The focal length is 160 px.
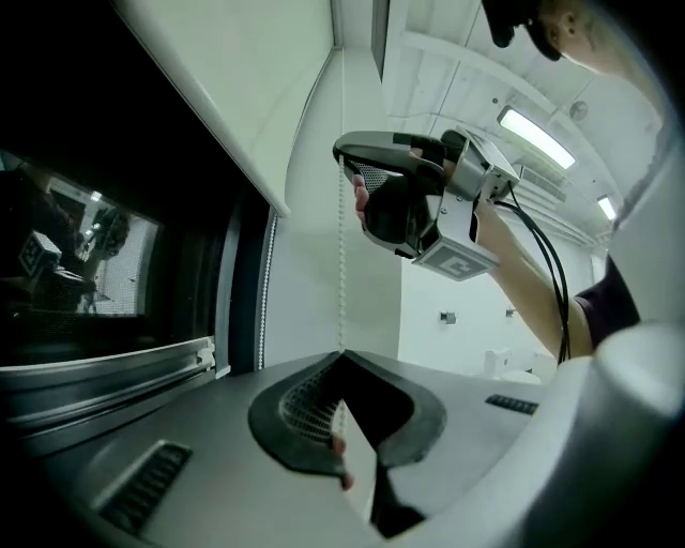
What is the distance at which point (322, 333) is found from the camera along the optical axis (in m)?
0.261

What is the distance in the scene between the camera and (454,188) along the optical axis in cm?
11.0

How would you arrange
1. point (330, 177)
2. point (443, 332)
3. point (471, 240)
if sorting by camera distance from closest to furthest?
point (471, 240) < point (330, 177) < point (443, 332)

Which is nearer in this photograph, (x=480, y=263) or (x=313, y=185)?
(x=480, y=263)

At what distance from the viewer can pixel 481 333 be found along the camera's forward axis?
1685 mm

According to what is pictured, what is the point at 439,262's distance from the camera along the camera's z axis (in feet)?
0.451

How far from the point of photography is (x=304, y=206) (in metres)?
0.295

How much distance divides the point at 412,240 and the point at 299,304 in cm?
20.3

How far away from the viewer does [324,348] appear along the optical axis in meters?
0.258

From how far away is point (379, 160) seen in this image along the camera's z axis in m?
0.135

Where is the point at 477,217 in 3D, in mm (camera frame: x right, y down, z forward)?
(116, -48, 111)

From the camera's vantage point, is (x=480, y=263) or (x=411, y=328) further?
(x=411, y=328)

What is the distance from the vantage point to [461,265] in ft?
0.412

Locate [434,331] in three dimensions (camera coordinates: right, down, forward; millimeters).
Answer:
(1106, 701, 1750)

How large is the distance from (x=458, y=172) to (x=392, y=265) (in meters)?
0.175

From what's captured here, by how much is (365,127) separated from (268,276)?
0.412m

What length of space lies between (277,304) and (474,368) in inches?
103.45

